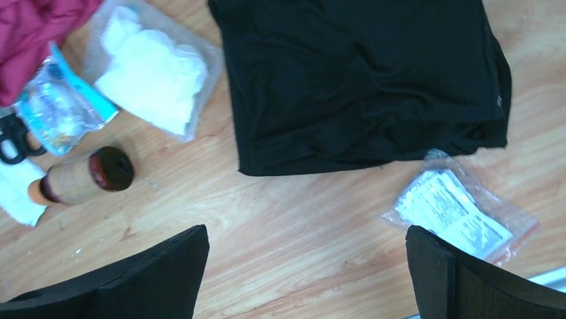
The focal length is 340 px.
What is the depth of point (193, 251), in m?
0.132
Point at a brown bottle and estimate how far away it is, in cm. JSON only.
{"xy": [83, 179], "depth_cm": 31.3}
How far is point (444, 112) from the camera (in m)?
0.229
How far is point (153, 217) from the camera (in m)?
0.364
